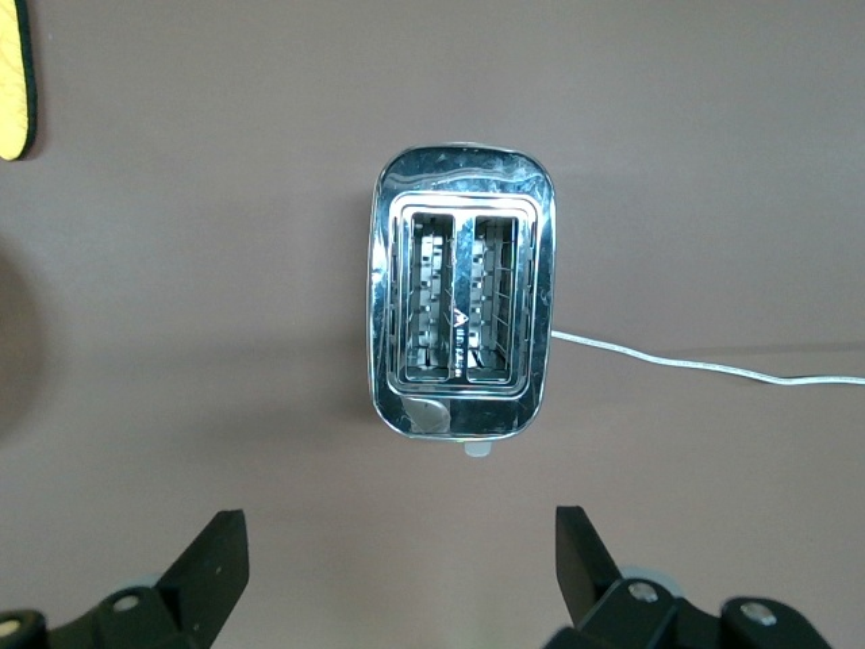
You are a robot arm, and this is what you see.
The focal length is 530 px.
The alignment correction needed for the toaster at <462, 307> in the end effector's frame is 36 millimeters right and 43 millimeters up.
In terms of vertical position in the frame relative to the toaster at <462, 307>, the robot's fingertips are further down.
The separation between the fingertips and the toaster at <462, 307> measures 290 millimeters.
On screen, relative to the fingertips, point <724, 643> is lower.
